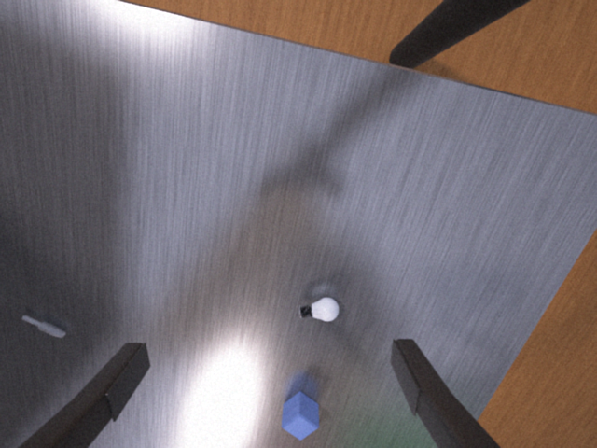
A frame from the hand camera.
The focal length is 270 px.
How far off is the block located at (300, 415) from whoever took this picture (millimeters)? 269mm
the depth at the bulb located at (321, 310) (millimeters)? 238mm
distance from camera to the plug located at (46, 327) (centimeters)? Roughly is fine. 27cm
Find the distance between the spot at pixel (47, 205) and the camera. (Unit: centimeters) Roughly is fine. 23cm
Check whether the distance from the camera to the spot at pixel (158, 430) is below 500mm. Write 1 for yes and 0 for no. 1
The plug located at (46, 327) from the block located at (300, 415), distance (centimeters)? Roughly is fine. 27cm
